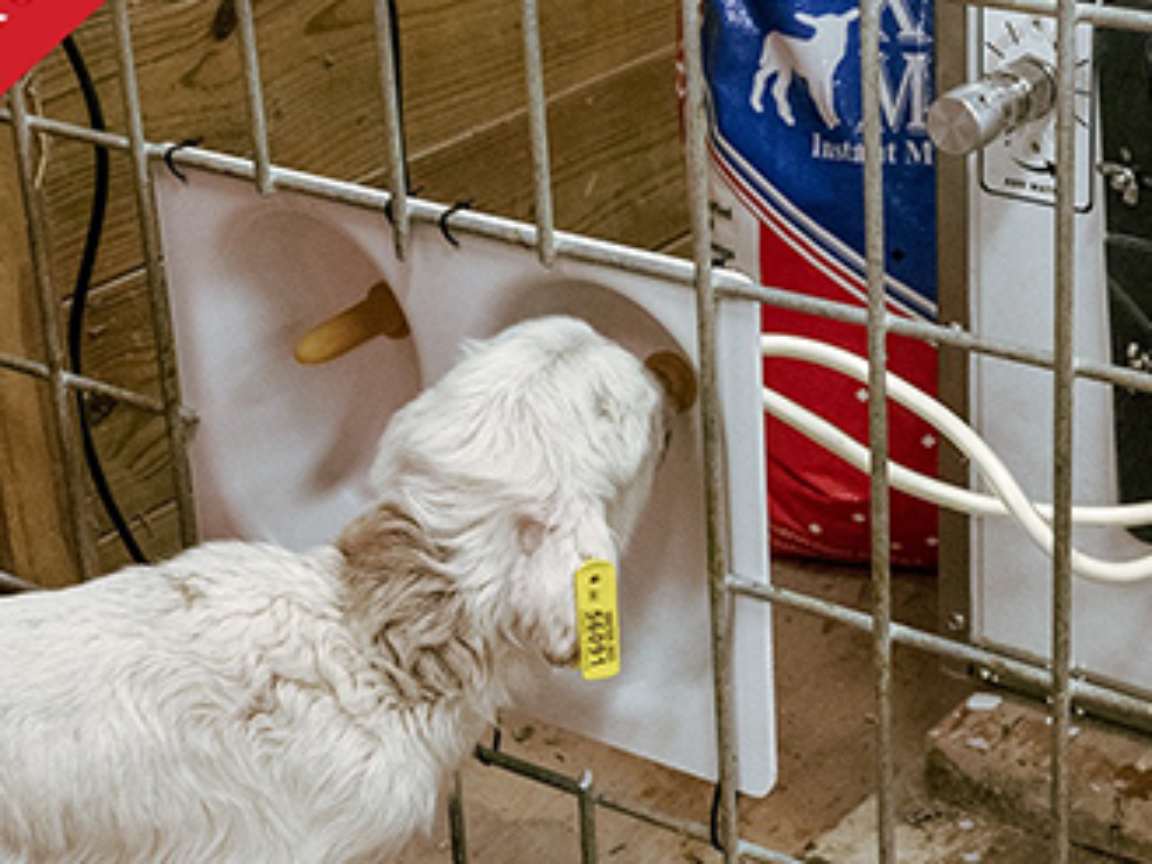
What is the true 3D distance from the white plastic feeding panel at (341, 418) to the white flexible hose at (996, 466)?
Approximately 43.8 cm.
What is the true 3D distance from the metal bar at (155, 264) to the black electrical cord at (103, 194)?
Approximately 18.1 cm.
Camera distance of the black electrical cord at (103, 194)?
It's roughly 232.5 cm from the lens.
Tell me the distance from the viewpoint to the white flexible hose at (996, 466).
The white flexible hose at (996, 466) sits about 207.2 cm away.
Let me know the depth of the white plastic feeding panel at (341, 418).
I'd estimate 223.9 cm.
